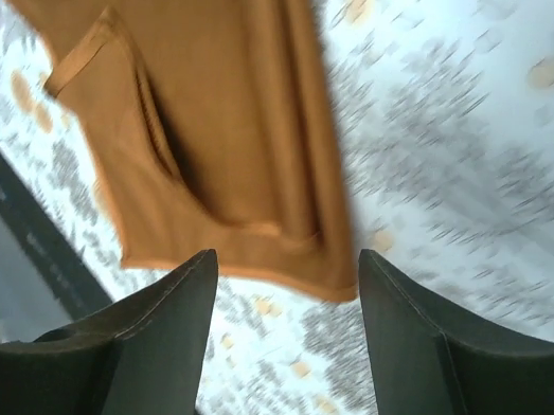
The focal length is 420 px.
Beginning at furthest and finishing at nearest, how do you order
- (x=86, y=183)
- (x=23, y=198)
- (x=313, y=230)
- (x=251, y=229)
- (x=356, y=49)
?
(x=23, y=198) → (x=86, y=183) → (x=251, y=229) → (x=313, y=230) → (x=356, y=49)

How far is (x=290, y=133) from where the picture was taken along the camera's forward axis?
0.197 metres

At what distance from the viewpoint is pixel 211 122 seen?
246 millimetres

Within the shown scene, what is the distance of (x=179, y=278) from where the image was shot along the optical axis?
11.3 cm

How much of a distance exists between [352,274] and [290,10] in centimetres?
12.9

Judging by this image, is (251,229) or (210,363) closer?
(251,229)

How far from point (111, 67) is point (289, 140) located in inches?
6.49

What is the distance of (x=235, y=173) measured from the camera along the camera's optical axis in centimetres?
24.6

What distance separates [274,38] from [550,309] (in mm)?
161

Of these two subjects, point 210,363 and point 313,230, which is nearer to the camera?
point 313,230

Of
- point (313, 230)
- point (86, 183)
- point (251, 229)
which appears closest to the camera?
point (313, 230)

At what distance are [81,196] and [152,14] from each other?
0.209m

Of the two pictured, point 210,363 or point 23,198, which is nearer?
point 210,363

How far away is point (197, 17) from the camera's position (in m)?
0.226

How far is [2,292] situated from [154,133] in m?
0.601

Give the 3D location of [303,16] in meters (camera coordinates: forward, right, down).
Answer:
(0.181, 0.012, -0.084)

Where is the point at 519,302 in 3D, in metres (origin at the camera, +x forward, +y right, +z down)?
(0.167, 0.100, 0.039)

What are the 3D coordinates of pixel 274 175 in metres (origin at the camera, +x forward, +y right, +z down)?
(0.212, -0.001, -0.016)

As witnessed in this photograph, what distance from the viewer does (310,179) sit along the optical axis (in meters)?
0.202

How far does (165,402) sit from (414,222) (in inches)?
5.24

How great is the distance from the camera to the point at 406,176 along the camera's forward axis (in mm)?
181

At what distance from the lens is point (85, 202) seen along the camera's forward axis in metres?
0.391

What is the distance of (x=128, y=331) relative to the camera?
0.078 metres
